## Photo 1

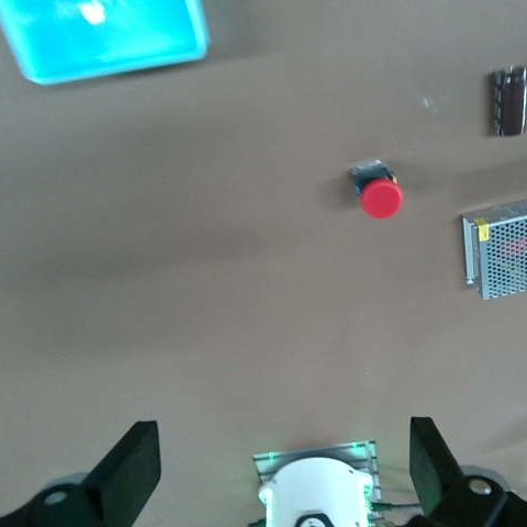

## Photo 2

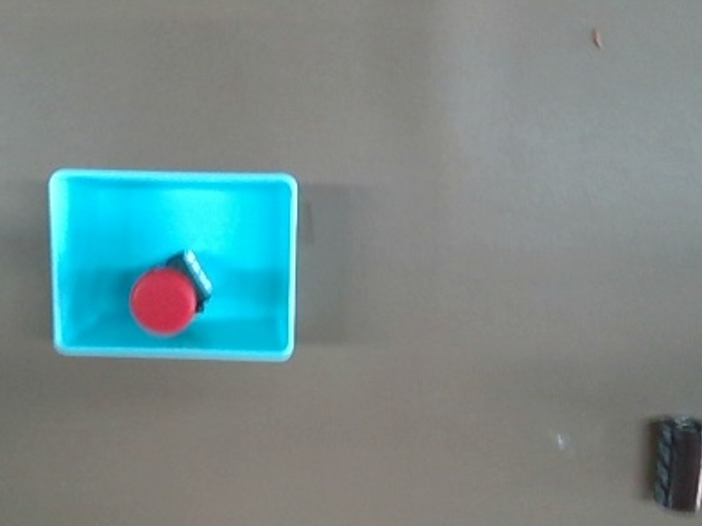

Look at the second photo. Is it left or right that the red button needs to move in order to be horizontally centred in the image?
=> right
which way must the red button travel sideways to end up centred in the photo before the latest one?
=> left
